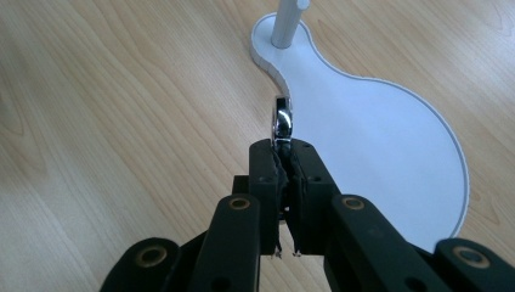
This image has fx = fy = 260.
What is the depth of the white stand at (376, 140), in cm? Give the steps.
Physical size ≈ 23.6 cm
Opposite edges: (251, 47), (466, 207)
Size in the image = √((466 - 251)² + (207 - 47)²) = 268 px
Distance = focal length · physical size / size in the image = 260 · 23.6 / 268 = 22.9 cm
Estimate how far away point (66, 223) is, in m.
0.209
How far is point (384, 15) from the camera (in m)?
0.286
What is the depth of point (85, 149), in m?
0.224
